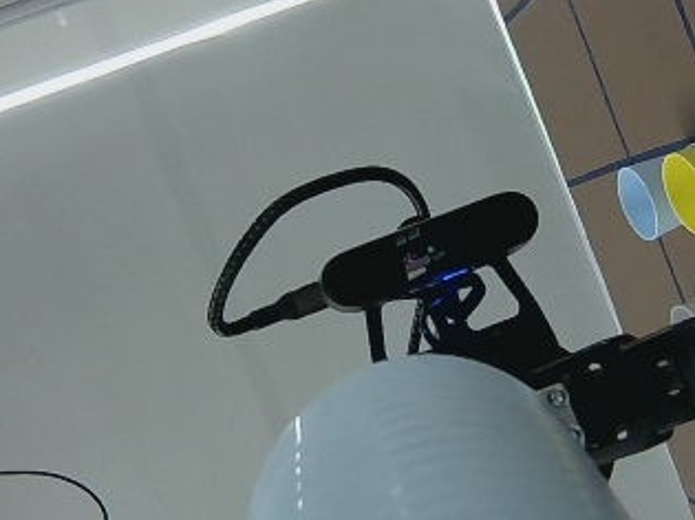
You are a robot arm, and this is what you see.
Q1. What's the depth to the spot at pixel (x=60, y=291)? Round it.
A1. About 8ft.

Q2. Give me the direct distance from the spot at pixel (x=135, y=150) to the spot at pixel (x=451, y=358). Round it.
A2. About 7ft.

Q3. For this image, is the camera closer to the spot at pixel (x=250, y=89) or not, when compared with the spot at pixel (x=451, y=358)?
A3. No.

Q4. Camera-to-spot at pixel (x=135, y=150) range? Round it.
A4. About 8ft.

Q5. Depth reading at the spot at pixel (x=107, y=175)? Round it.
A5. About 8ft.

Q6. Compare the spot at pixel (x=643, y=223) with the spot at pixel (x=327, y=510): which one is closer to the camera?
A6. The spot at pixel (x=327, y=510).

